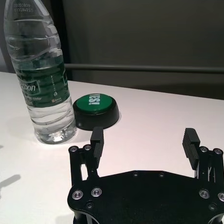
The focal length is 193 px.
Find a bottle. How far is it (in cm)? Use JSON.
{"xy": [40, 68], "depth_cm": 23.9}
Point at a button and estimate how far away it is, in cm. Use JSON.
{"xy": [96, 107], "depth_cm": 33.3}
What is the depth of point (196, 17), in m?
0.787
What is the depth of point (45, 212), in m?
0.208
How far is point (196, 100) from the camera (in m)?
0.424
